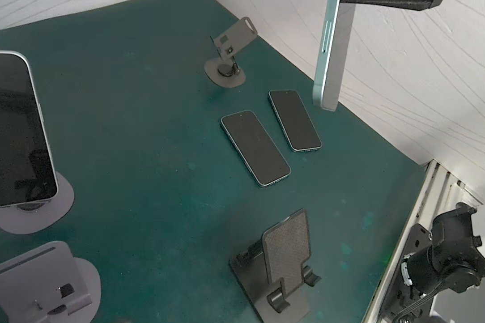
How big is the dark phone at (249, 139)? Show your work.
Actual span ≈ 14.4 cm
Edge pixels: (233, 114), (277, 180)
Span in pixels = √((277 − 233)² + (180 − 114)²) = 79 px
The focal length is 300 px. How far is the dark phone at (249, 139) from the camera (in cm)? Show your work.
Distance from the camera = focal length × actual span / span in pixels = 300 × 14.4 / 79 = 54.7 cm
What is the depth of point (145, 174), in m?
0.440
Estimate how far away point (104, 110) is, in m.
0.474
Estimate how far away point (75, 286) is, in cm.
28.6
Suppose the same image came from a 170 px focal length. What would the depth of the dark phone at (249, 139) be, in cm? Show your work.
Distance from the camera = focal length × actual span / span in pixels = 170 × 14.4 / 79 = 31.0 cm
